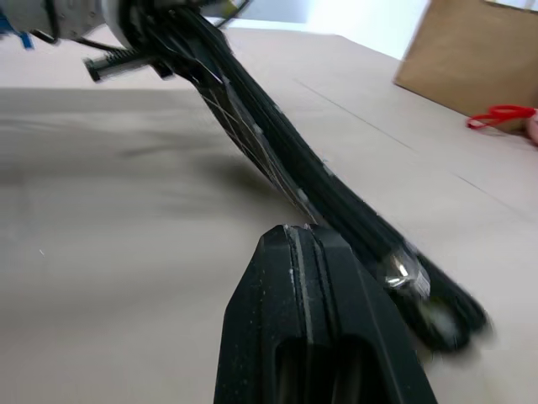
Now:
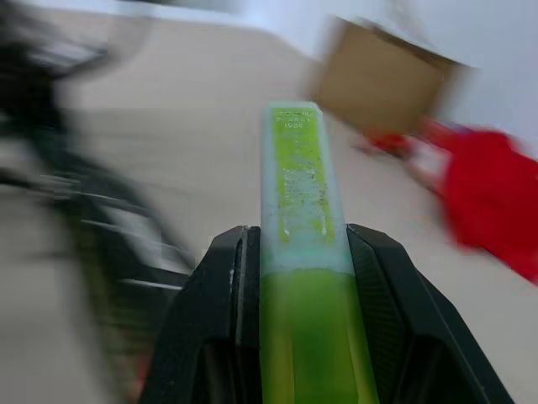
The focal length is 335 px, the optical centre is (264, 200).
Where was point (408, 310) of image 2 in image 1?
on the gripper
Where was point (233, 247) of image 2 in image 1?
on the gripper
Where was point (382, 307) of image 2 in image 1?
on the gripper
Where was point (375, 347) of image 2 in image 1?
on the gripper
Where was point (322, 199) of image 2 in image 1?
moved
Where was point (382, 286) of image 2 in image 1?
on the gripper
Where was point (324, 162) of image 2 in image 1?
moved
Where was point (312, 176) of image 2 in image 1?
moved
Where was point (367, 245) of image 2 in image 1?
on the gripper
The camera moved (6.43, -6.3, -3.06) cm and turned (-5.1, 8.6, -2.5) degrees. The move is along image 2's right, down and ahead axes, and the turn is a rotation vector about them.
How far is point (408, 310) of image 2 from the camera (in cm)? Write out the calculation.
Same point in image 1: it moves with the camera, so can't triangulate
Depth by eye ≈ 6.1 cm
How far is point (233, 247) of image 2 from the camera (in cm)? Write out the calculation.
Same point in image 1: it moves with the camera, so can't triangulate
Depth by eye ≈ 7.9 cm
